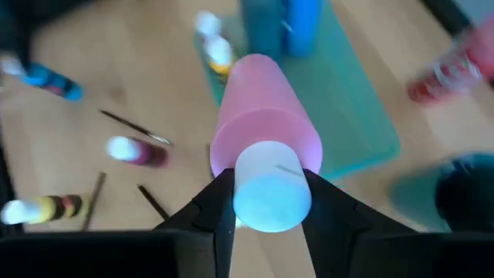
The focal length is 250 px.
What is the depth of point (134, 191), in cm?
38.1
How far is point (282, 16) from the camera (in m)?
0.28
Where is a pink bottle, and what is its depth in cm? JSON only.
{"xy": [263, 115], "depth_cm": 10.6}
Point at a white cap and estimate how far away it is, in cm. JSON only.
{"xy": [272, 195], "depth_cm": 8.4}
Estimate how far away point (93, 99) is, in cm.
42.3
